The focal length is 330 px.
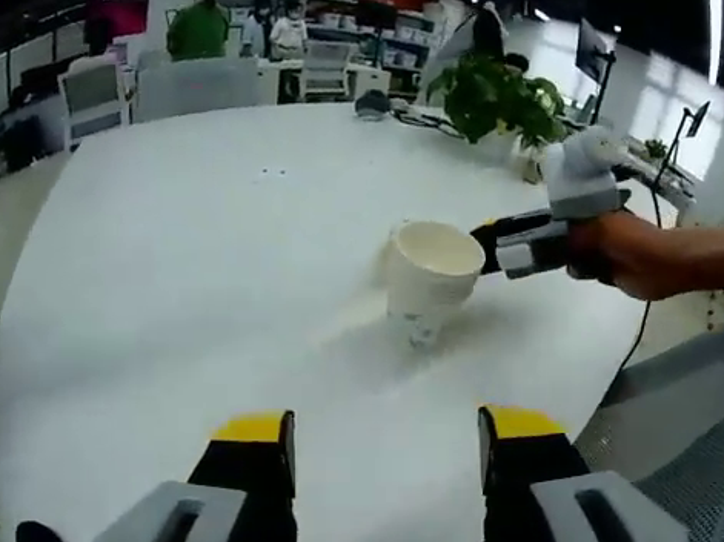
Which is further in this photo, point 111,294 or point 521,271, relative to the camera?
point 111,294

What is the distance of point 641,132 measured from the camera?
318.2 centimetres

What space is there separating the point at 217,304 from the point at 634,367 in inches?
20.04

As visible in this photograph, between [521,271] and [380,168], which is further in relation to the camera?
[380,168]

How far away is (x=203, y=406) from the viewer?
233 millimetres

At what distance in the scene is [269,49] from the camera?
341.6 cm

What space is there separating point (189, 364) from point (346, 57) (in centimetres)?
327.9

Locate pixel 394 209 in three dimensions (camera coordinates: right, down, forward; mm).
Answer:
(52, -100, 524)

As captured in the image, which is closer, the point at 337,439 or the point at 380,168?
the point at 337,439

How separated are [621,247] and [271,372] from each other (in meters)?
0.32

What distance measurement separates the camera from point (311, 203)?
0.50 m

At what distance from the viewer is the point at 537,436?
0.08m

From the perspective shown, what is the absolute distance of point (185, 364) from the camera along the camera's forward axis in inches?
10.14

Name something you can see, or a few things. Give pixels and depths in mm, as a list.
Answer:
- white table (192, 261): 363 mm

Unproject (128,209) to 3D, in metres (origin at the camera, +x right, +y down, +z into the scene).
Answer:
(-0.388, -0.097, 0.428)

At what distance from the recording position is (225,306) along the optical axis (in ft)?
1.05

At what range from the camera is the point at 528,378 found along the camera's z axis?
0.29 m

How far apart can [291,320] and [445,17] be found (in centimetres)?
667.2
